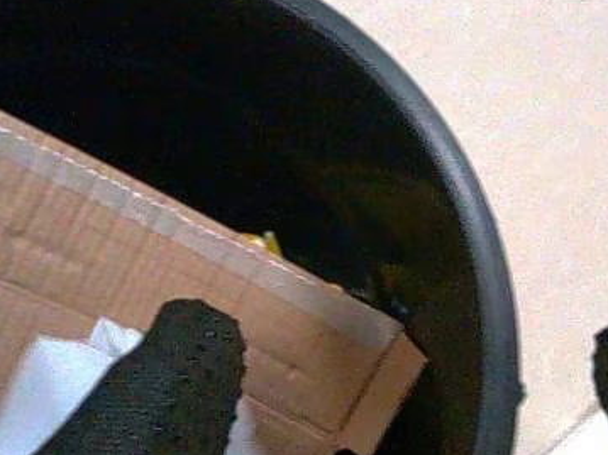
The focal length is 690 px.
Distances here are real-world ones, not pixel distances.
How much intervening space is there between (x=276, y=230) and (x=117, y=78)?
0.084 m

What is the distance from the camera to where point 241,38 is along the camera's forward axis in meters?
0.228

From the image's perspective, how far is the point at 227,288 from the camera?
0.248 m

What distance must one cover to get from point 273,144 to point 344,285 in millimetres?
62

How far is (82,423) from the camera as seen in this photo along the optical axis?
0.235ft

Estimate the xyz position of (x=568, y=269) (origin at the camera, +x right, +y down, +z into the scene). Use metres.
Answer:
(0.195, 0.031, 0.488)

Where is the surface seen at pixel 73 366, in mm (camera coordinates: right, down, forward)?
(-78, 48, 241)

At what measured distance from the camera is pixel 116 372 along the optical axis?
0.081 m

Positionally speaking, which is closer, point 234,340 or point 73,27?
point 234,340

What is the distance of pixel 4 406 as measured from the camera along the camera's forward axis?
242mm

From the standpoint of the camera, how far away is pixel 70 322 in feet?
0.801

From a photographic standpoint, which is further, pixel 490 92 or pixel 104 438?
pixel 490 92

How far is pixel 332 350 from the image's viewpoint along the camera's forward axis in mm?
248

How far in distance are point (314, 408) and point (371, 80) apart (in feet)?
0.387

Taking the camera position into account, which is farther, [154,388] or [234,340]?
[234,340]

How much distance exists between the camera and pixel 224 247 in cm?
24.9

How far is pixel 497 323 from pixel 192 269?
0.378ft
